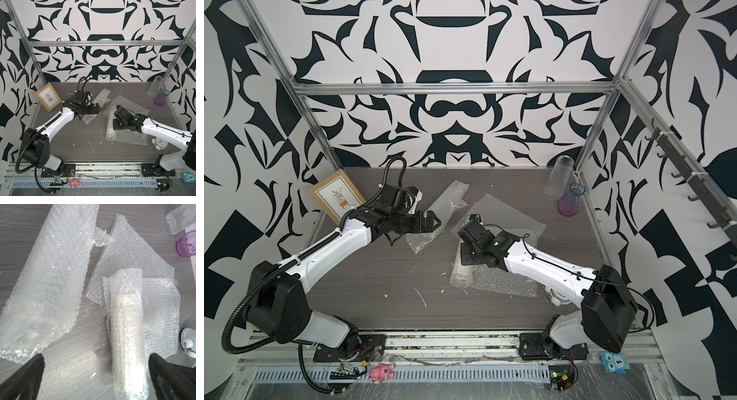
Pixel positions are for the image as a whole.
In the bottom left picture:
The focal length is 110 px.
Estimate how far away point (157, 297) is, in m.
0.353
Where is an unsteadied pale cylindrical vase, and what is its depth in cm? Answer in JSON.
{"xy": [128, 340], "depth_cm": 22.3}
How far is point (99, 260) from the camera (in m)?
0.268
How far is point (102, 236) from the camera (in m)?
0.222
